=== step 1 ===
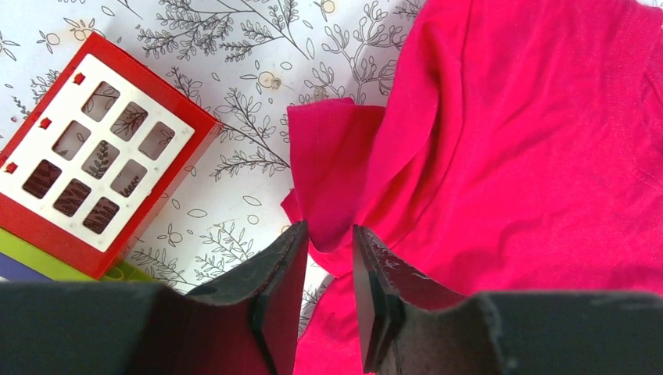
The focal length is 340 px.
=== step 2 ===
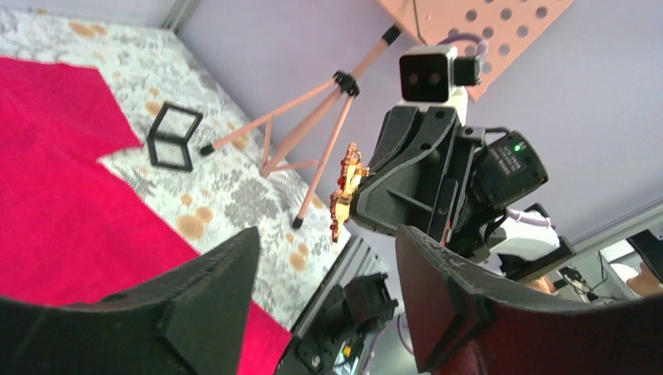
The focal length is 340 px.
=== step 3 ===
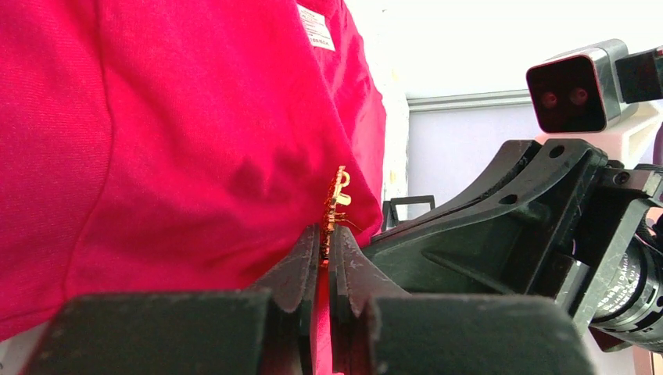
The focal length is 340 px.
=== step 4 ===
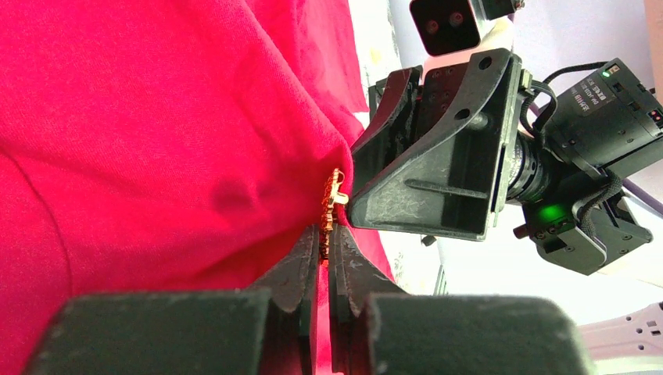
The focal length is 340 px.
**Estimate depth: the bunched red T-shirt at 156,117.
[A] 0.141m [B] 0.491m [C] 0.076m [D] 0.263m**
[A]

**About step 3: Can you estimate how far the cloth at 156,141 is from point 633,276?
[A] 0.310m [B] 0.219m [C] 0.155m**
[B]

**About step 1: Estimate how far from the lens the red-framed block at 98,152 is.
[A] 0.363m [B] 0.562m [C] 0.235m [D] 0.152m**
[D]

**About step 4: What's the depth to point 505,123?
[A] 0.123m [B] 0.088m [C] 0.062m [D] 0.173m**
[D]

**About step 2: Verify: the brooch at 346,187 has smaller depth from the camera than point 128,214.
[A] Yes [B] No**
[A]

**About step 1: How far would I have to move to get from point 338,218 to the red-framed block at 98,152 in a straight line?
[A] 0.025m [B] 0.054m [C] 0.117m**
[C]

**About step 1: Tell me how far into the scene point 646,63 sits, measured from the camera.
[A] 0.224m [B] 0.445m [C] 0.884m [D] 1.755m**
[A]

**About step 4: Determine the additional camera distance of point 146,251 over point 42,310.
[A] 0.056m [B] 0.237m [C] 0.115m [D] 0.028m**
[D]

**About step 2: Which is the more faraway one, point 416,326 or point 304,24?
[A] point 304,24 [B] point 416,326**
[A]

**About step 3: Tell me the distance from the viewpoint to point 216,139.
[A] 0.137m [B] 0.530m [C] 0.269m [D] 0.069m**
[A]

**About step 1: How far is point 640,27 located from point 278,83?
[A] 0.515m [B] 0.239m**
[B]

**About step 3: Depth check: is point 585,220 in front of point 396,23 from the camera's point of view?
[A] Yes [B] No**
[A]

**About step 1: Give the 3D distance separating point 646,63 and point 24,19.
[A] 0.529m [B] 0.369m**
[B]

